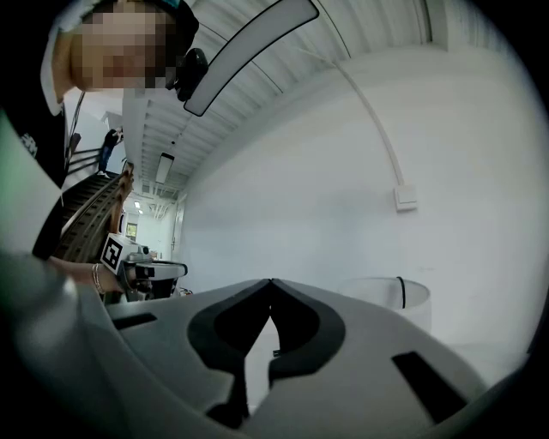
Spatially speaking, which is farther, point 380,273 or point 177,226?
point 177,226

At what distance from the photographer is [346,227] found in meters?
0.516

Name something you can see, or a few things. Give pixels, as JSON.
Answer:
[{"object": "tub", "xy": [387, 297]}]

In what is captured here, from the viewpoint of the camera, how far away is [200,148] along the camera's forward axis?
178.9 cm

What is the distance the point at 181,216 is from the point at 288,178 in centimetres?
276.6

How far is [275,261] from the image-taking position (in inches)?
28.60

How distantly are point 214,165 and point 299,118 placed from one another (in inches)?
53.03

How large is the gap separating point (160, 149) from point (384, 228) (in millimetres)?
2949

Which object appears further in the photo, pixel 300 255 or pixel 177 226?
pixel 177 226

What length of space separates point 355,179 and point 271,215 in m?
0.504

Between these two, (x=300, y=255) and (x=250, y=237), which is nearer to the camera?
(x=300, y=255)

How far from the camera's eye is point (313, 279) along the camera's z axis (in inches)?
22.37

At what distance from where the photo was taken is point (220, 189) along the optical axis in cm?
136.0

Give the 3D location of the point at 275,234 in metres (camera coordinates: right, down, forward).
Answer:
(0.004, 0.106, 0.759)

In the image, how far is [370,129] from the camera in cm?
48.3

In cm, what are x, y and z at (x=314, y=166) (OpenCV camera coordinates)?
(21.3, -26.9, 66.4)

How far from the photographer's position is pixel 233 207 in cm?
110.8

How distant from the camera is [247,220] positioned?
0.952 m
